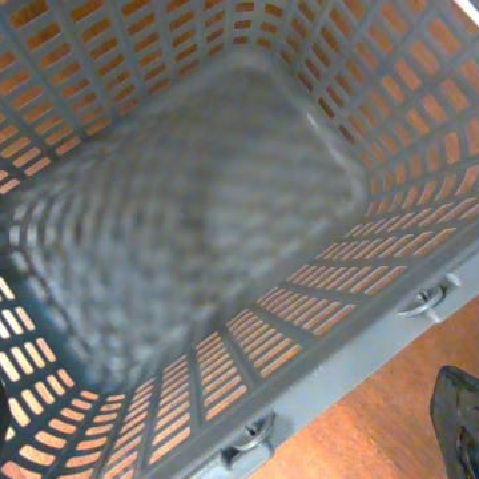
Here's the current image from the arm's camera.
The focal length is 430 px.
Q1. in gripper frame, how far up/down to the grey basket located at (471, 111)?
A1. Up: 2.2 centimetres

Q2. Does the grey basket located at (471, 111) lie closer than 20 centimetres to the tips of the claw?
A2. No

